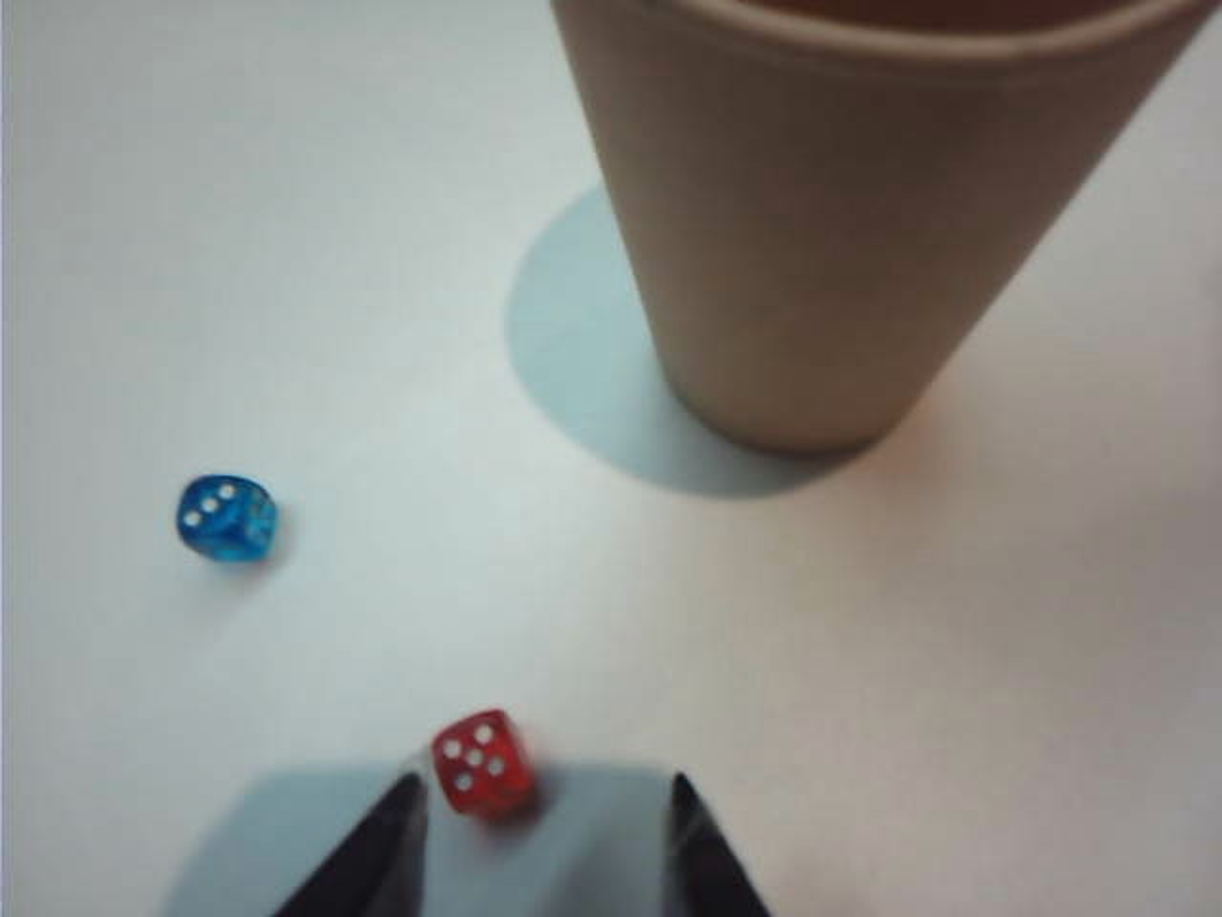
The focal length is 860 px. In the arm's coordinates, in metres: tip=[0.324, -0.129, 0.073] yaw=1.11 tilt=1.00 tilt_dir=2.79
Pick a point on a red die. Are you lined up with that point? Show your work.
Red die: at (482, 763)
Going straight down, the gripper lands at: (606, 840)
Error right in the picture ≈ -0.017 m
Error up in the picture ≈ 0.009 m
Picture right, in the arm's axes = (cos(yaw), sin(yaw)) = (cos(1.11), sin(1.11)) = (0.445, 0.896)
Picture up, in the arm's axes = (-sin(yaw), cos(yaw)) = (-0.896, 0.445)
Move = error right * picture right + error up * picture up = -0.017 * (0.445, 0.896) + 0.009 * (-0.896, 0.445) = (-0.016, -0.011) m
Goal = tip + move = (0.324, -0.129) + (-0.016, -0.011) = (0.308, -0.140) m
Distance to move = sqrt((-0.016)^2 + (-0.011)^2) = 0.019 m
Lined up (within 0.02 m)? 0.019 < 0.02, so yes
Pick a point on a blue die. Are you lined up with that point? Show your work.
Blue die: at (226, 514)
Going straight down, the gripper lands at: (606, 840)
Error right in the picture ≈ -0.062 m
Error up in the picture ≈ 0.046 m
Picture right, in the arm's axes = (cos(yaw), sin(yaw)) = (cos(1.11), sin(1.11)) = (0.445, 0.896)
Picture up, in the arm's axes = (-sin(yaw), cos(yaw)) = (-0.896, 0.445)
Move = error right * picture right + error up * picture up = -0.062 * (0.445, 0.896) + 0.046 * (-0.896, 0.445) = (-0.069, -0.035) m
Goal = tip + move = (0.324, -0.129) + (-0.069, -0.035) = (0.255, -0.164) m
Distance to move = sqrt((-0.069)^2 + (-0.035)^2) = 0.077 m
Lined up (within 0.02 m)? 0.077 >= 0.02, so no
